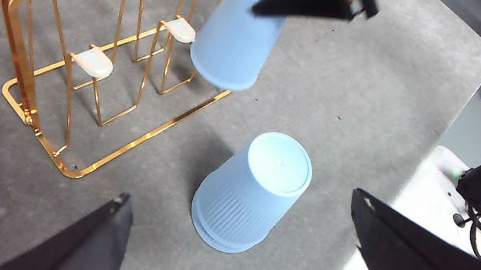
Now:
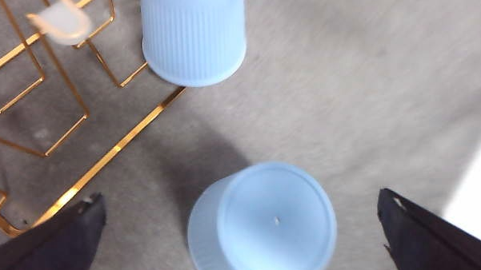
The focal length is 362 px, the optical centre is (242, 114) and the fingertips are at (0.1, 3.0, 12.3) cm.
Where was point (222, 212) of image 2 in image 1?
[250, 153]
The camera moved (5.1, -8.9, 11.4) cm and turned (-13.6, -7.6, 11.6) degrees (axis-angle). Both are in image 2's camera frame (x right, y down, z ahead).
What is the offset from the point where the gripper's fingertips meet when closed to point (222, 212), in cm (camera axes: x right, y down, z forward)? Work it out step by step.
Match in image 1: (250, 153)
Lens distortion: small
Corrected for the turn = (250, 153) rotated by (13.6, 7.6, -11.6) degrees = (298, 60)
Shift in y = 60 − 212 = -152 px
Pixels from centre = 60 − 114 = -54 px
Depth = (focal length × move down − pixels from centre × move ahead) ÷ shift = (362 × (-8.9) − (-54) × 11.4) ÷ (-152) = (-3221.8 − (-615.6)) ÷ (-152) = -2606.2 ÷ (-152) = 17.1 cm
Right of the camera = (x − centre x) × depth ÷ focal length = (222 − 242) × 17.1 ÷ 362 = -0.9 cm
Down from the camera = (y − centre y) × depth ÷ focal length = (212 − 114) × 17.1 ÷ 362 = 4.6 cm
From the fingertips = (right, down, depth) − fingertips = (-0.9, 4.6, 17.1) − (0.1, 3.0, 12.3) = (-1.0, 1.6, 4.8) cm
Would the fingertips close on that exact spot? no
